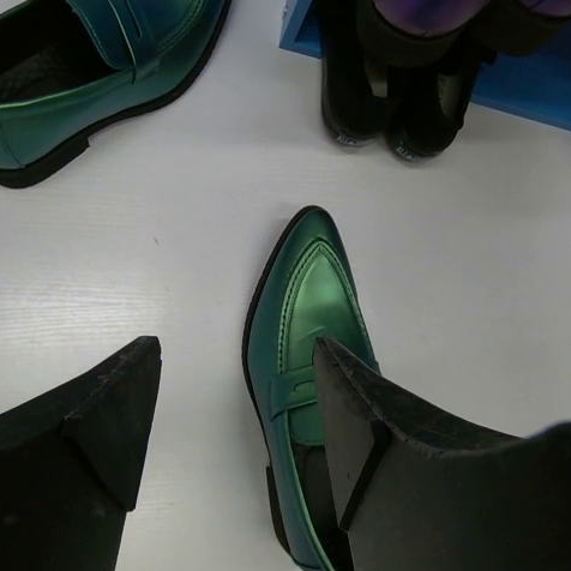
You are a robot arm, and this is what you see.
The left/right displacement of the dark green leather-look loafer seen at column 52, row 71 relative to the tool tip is 6.1 inches to the left.
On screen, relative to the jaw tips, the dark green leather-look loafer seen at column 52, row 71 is higher.
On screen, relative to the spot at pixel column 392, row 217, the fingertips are lower.
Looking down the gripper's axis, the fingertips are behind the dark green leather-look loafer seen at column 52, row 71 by 11.6 inches.
